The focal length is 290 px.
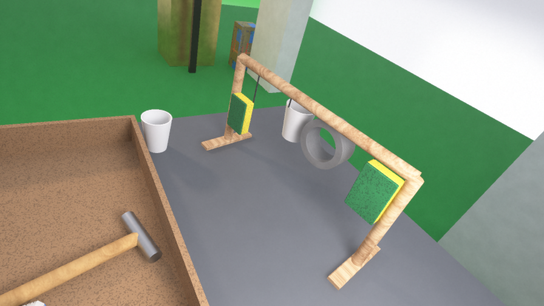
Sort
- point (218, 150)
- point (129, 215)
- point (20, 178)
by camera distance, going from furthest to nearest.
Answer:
point (218, 150), point (20, 178), point (129, 215)

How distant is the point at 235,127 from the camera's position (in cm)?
76.7

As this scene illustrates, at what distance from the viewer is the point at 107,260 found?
1.669 feet

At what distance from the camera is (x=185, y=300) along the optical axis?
0.487m

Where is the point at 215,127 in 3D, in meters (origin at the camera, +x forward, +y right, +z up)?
(0.903, -0.174, 0.077)

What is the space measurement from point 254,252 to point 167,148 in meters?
0.370

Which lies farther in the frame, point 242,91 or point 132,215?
point 242,91

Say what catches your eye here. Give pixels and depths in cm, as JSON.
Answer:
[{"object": "sponge", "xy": [240, 113], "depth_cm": 73.6}, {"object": "cup", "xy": [155, 132], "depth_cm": 70.5}, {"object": "hammer", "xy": [87, 262], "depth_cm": 47.6}]

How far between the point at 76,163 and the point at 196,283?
1.415 feet

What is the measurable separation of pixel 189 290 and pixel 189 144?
0.434m

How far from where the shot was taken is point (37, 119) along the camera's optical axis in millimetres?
1756

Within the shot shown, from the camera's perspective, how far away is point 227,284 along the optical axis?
529mm

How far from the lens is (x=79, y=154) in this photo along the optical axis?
68.5 centimetres

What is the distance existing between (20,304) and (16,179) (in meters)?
0.282

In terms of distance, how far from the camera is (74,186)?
0.612m

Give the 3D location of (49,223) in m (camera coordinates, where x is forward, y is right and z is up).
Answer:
(0.537, -0.407, -0.128)

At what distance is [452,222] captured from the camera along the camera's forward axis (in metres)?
1.914

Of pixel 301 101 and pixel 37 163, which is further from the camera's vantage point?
pixel 37 163
